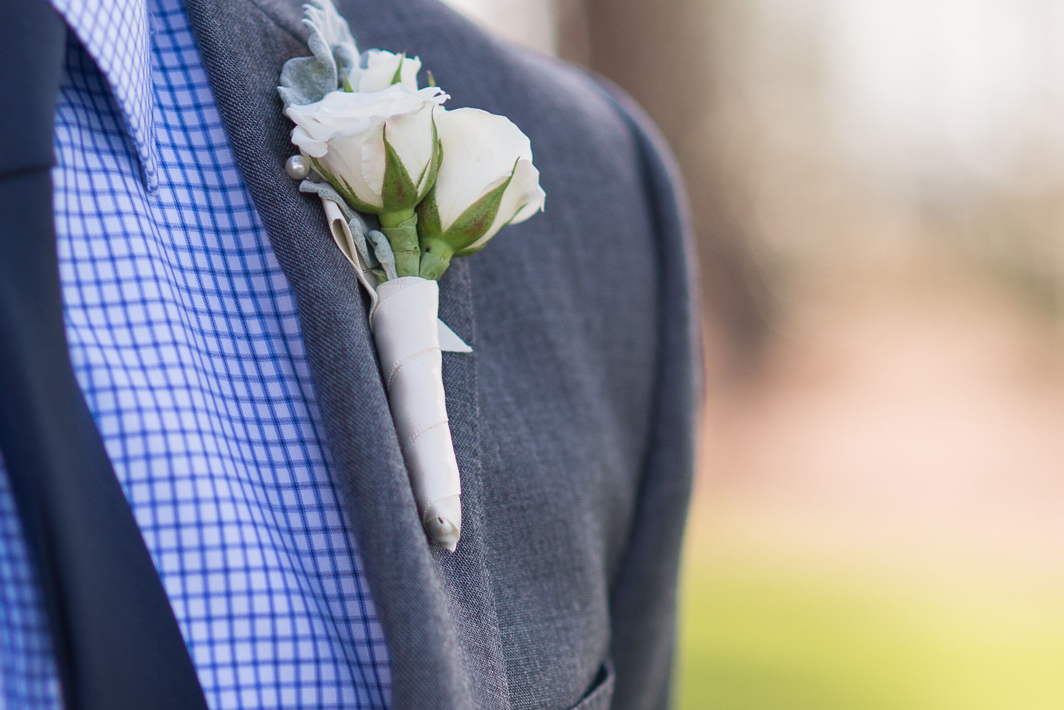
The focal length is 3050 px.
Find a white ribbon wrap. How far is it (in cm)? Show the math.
Position in the image: (419, 400)
Opposite edges: (400, 280), (448, 552)
Span in pixels = sqrt((448 - 400)^2 + (552 - 280)^2) = 276 px
Actual span ≈ 6.3 cm
Depth = focal length * actual span / span in pixels = 3050 * 6.3 / 276 = 69.6 cm
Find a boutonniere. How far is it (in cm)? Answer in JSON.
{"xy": [402, 221], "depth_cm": 71.6}
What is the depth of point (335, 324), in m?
0.694
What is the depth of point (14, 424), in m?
0.629
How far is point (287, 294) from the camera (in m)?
0.714
